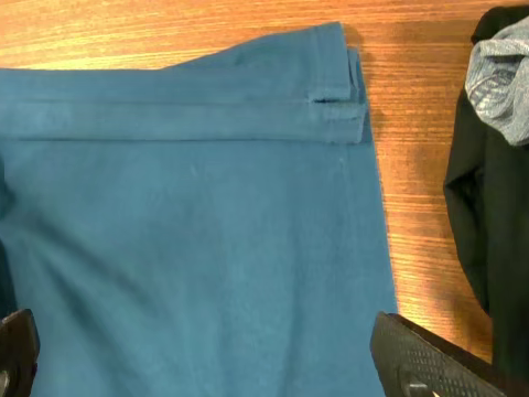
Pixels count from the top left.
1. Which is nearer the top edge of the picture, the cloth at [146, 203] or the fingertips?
the cloth at [146, 203]
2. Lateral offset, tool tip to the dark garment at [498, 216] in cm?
right: 15.5 centimeters
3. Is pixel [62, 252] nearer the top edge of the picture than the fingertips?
yes
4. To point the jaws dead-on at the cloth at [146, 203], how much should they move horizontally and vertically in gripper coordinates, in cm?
left: 5.6 centimeters, then down: 5.5 centimeters
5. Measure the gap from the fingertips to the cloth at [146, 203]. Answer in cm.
20.9 centimeters
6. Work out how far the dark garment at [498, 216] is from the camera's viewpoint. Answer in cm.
19.2 centimeters
